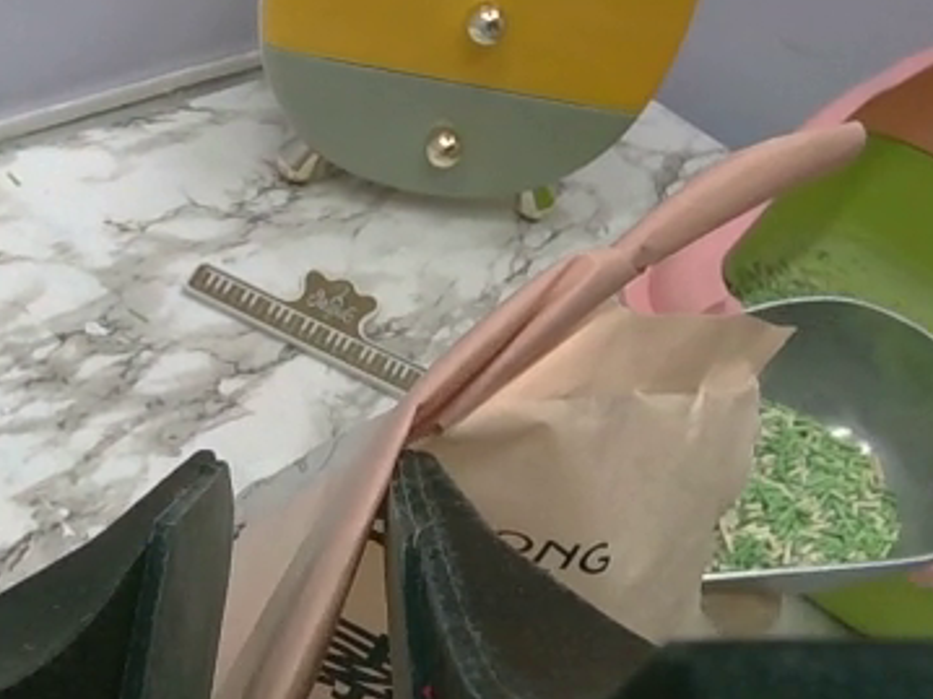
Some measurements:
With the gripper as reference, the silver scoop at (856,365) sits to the right.
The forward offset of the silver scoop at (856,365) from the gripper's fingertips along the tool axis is ten centimetres.
